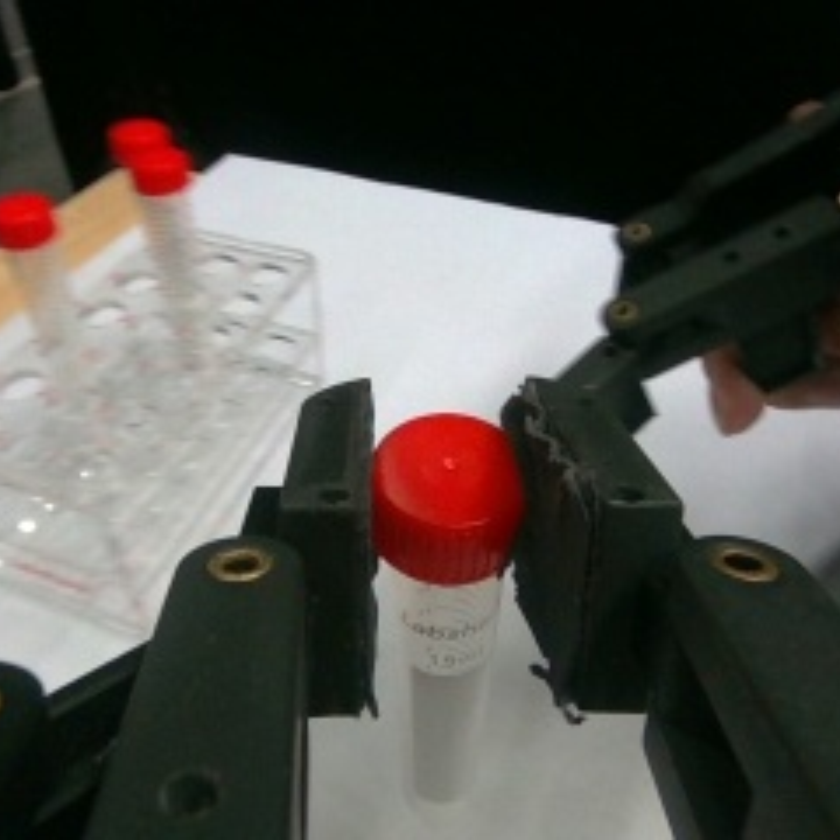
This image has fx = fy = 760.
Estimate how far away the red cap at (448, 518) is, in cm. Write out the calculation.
True size ≈ 1.9 cm
Edges: (448, 414), (448, 582)
Apparent size = 582 − 414 = 168 px
Depth = focal length × true size / apparent size = 760 × 1.9 / 168 = 8.6 cm
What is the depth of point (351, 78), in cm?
112.6
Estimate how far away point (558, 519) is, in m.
0.078
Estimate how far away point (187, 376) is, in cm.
27.6
